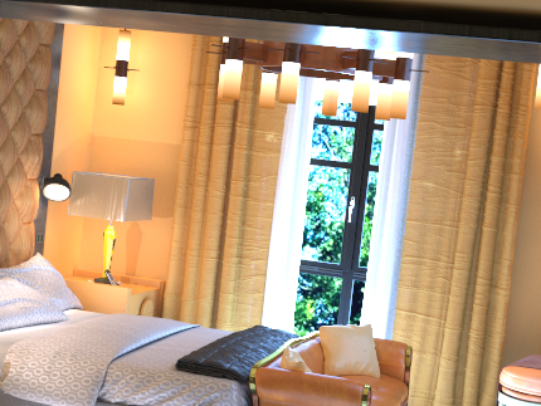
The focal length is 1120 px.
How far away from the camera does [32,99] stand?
23.9 feet

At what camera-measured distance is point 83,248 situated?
8.41 m

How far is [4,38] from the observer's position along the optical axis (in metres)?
6.84

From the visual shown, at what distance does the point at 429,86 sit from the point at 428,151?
442 millimetres

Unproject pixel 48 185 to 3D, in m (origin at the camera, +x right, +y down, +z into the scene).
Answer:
(-1.50, -0.12, 7.60)

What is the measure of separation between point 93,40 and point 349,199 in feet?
7.21

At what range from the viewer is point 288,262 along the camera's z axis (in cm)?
791

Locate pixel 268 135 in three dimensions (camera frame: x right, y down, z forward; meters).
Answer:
(-0.01, -0.48, 7.85)

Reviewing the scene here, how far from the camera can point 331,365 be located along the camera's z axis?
22.0ft

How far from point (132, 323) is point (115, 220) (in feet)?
3.97

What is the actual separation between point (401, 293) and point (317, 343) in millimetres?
1095

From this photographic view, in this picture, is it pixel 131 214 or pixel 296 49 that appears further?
pixel 131 214

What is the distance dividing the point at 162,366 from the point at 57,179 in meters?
2.17

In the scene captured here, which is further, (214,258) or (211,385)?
(214,258)

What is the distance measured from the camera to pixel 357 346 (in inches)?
267

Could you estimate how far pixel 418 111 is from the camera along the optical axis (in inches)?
302

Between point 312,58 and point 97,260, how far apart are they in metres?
3.31

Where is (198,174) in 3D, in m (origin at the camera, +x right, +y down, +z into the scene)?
(-0.51, -0.20, 7.93)

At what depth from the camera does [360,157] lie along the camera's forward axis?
8076 mm

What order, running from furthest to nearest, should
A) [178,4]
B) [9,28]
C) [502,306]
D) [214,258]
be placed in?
1. [214,258]
2. [502,306]
3. [9,28]
4. [178,4]

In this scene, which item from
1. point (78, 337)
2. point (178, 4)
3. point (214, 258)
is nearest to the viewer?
point (178, 4)

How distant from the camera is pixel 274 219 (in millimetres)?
7847

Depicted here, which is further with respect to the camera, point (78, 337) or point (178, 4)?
point (78, 337)
